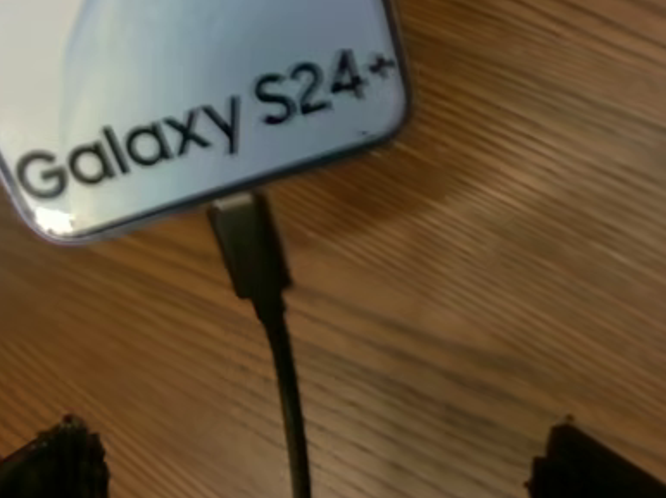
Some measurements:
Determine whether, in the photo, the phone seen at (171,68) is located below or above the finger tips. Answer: Above.
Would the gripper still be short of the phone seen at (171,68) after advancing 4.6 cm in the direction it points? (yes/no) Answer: No.
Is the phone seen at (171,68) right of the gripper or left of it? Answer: left
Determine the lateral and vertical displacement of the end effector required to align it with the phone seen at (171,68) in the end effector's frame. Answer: Left by 2.6 cm, up by 5.9 cm.
